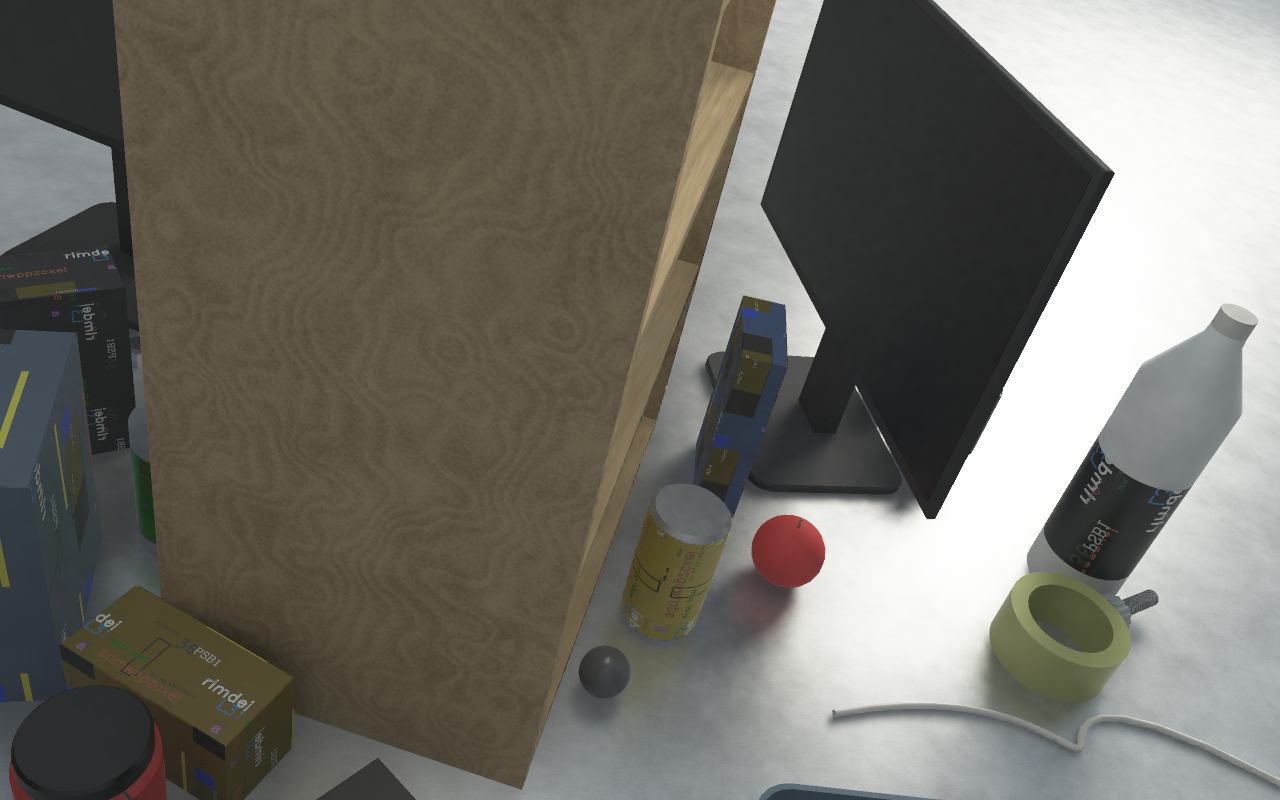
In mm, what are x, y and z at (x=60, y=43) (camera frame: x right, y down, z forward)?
(-535, -329, 1018)

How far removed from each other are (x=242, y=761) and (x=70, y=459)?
0.23 meters

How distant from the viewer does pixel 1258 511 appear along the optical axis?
4.043 feet

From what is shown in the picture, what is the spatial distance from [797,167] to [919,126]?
0.26 meters

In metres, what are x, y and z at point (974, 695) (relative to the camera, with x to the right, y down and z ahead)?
(0.282, 0.249, 0.931)

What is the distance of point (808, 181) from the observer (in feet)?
3.85

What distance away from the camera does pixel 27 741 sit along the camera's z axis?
58.6 centimetres

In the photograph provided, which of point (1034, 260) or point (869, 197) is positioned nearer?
point (1034, 260)

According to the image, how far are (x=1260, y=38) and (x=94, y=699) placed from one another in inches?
130.04

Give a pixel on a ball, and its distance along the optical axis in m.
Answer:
(604,672), 0.825 m

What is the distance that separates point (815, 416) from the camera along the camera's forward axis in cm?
115.3

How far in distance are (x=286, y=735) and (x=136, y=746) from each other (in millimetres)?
157

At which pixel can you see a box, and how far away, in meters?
[189, 692], 0.691 meters

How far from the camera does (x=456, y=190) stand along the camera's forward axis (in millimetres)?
514

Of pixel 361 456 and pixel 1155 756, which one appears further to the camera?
pixel 1155 756

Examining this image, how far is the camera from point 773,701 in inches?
34.71

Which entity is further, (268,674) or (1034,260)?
(1034,260)

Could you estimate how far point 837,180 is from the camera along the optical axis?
1.10 meters

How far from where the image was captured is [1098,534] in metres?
1.00
